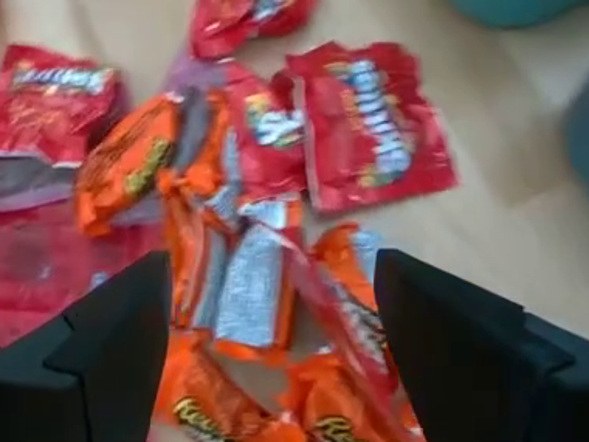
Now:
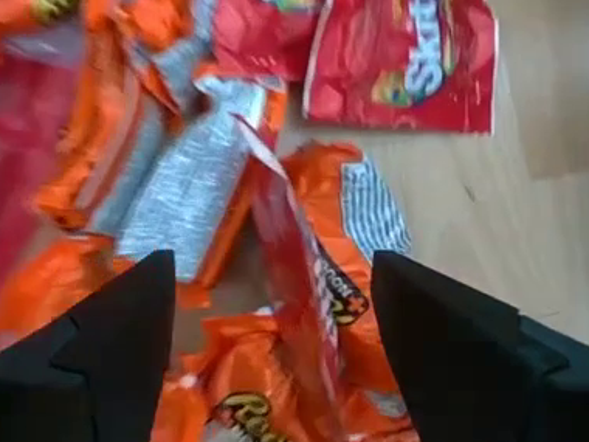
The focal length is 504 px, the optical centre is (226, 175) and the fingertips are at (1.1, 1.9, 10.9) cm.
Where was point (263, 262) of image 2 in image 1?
[318, 321]
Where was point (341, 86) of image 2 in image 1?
[337, 184]
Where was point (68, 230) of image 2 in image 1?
[179, 328]
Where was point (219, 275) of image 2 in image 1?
[289, 336]
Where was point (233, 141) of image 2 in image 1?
[271, 240]
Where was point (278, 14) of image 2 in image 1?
[277, 151]
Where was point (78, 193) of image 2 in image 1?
[180, 302]
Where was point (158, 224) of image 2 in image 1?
[238, 309]
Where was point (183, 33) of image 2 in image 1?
[222, 181]
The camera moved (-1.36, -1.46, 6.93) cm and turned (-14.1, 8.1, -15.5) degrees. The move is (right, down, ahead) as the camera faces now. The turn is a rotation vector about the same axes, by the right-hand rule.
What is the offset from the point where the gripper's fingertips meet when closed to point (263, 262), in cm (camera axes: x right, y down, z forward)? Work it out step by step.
In image 1: (318, 321)
Lens distortion: small
With the camera's turn undone = (318, 321) rotated by (14.1, -8.1, 15.5) degrees = (220, 202)
Disparity in y = 202 - 262 = -60 px
Pixels from centre = 202 - 175 = 27 px
Depth = (focal length * move down - pixels from centre * move ahead) / disparity = (504 * (-1.46) - 27 * 6.93) / (-60) = (-735.84 - 187.11) / (-60) = -922.95 / (-60) = 15.4 cm
Right of the camera = (x - centre x) * depth / focal length = (263 - 226) * 15.4 / 504 = 1.1 cm
Down from the camera = (y - centre y) * depth / focal length = (262 - 175) * 15.4 / 504 = 2.7 cm
From the fingertips = (right, down, depth) - fingertips = (1.1, 2.7, 15.4) - (1.1, 1.9, 10.9) = (0.0, 0.8, 4.5) cm
Between the fingers? no
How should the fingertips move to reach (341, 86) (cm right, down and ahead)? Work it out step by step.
In image 1: (337, 184)
Lens distortion: small
With the camera's turn undone = (337, 184) rotated by (14.1, -8.1, 15.5) degrees = (276, 81)
Disparity in x = 276 - 341 = -65 px
Pixels from centre = 276 - 226 = 50 px
Depth = (focal length * move right - pixels from centre * move ahead) / disparity = (504 * (-1.36) - 50 * 6.93) / (-65) = (-685.44 - 346.5) / (-65) = -1031.94 / (-65) = 15.9 cm
Right of the camera = (x - centre x) * depth / focal length = (341 - 226) * 15.9 / 504 = 3.6 cm
Down from the camera = (y - centre y) * depth / focal length = (86 - 175) * 15.9 / 504 = -2.8 cm
From the fingertips = (right, down, depth) - fingertips = (3.6, -2.8, 15.9) - (1.1, 1.9, 10.9) = (2.5, -4.7, 5.0) cm
Between the fingers? no
